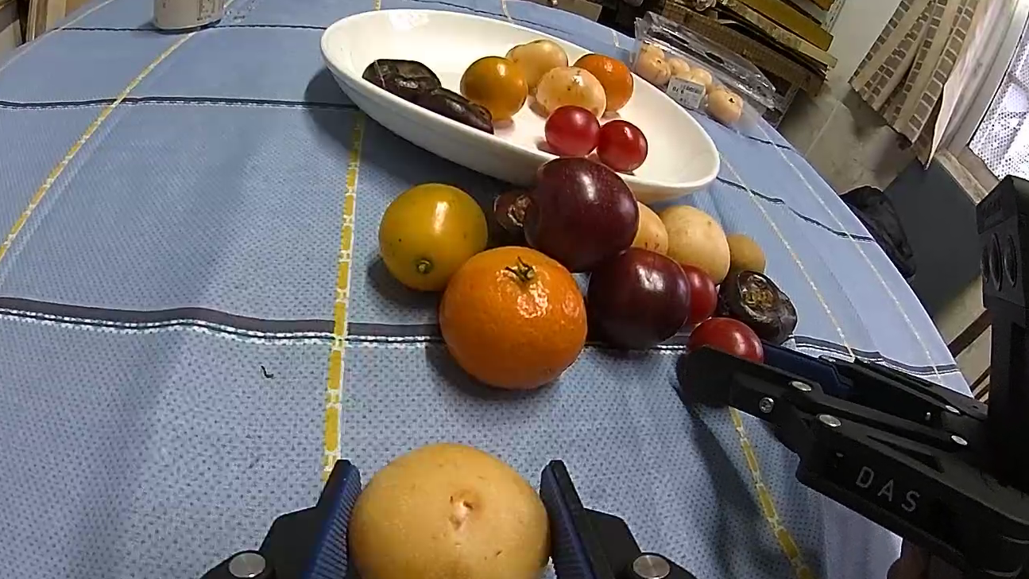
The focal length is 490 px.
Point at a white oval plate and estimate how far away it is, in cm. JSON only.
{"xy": [446, 42], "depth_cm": 32.1}
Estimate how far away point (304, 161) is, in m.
0.212
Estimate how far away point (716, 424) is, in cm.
17.2
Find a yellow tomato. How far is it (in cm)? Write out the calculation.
Pixel: (433, 229)
Edges: (390, 270), (469, 195)
Size in the image = sqrt((469 - 390)^2 + (270 - 195)^2) = 109 px
Physical size: about 3.7 cm
Depth = focal length * physical size / size in the image = 490 * 3.7 / 109 = 16.6 cm
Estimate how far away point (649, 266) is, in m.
0.164
